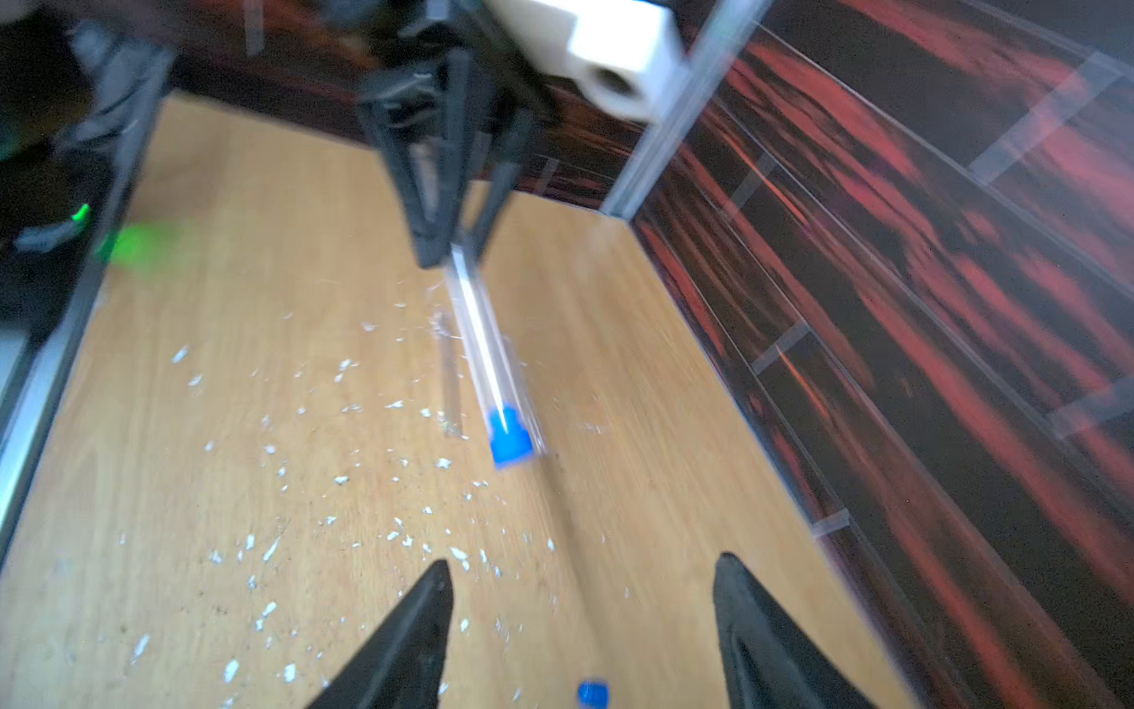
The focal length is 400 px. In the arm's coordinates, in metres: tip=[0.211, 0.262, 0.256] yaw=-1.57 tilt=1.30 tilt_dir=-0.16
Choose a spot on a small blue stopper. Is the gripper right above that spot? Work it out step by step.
Small blue stopper: at (514, 449)
Where the gripper would land: (381, 705)
Error right in the image ≈ -0.006 m (measured in the arm's xy plane; from this camera angle, the point appears right of the landing spot)
Error up in the image ≈ 0.053 m
Image right, in the arm's axes = (cos(yaw), sin(yaw)) = (cos(-1.57), sin(-1.57)) = (0.001, -1.000)
Image up, in the arm's axes = (-sin(yaw), cos(yaw)) = (1.000, 0.001)
Move = error right × image right + error up × image up = -0.006 × (0.001, -1.000) + 0.053 × (1.000, 0.001) = (0.053, 0.006) m
New position = tip + move = (0.211, 0.262) + (0.053, 0.006) = (0.264, 0.268) m
Distance to move = √(0.053² + 0.006²) = 0.053 m
Lined up (within 0.02 m)? 0.053 ≥ 0.02, so no
